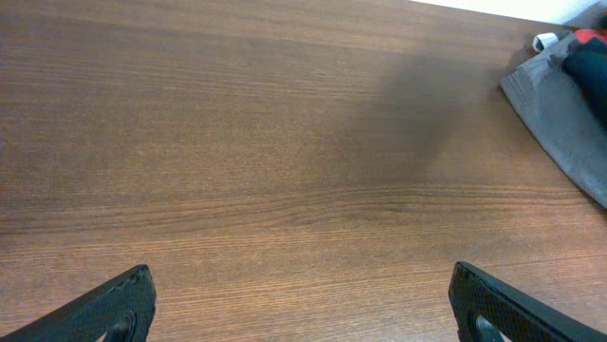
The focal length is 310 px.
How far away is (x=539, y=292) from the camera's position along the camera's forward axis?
36.1 cm

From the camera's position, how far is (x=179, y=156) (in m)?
0.33

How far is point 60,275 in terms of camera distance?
25.3cm

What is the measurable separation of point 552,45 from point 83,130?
78.7 centimetres

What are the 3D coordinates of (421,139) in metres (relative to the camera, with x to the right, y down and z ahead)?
(0.161, -0.045, 0.425)

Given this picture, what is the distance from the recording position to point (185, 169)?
1.054 feet

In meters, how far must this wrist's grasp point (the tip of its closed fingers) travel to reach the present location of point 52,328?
0.06

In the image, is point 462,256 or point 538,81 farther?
point 538,81

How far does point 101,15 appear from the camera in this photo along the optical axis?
385 mm

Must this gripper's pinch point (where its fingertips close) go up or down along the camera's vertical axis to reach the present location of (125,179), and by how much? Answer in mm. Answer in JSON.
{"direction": "up", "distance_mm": 26}

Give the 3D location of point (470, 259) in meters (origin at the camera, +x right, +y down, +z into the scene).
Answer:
(0.194, 0.103, 0.358)

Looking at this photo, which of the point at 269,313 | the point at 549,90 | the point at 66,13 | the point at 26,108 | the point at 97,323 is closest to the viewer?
the point at 97,323

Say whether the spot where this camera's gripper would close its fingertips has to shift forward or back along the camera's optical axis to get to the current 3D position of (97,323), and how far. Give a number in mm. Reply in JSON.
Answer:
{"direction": "back", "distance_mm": 25}

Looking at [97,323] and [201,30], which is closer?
[97,323]

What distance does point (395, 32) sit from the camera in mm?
522

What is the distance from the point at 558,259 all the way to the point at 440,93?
27.5cm

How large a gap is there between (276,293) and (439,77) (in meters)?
0.42

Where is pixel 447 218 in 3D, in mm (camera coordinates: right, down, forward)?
(174, 57, 376)

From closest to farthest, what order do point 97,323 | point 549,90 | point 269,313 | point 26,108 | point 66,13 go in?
point 97,323
point 269,313
point 26,108
point 66,13
point 549,90

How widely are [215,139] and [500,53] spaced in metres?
0.56

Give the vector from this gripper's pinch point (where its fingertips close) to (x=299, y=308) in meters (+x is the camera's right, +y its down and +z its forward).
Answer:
(-0.004, 0.094, 0.193)

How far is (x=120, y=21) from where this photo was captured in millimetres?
388

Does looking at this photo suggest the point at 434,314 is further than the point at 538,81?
No

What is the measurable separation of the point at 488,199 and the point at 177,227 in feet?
1.26

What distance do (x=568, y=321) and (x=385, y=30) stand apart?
536 millimetres

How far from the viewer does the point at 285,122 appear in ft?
1.25

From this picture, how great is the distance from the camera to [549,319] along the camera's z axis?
60mm
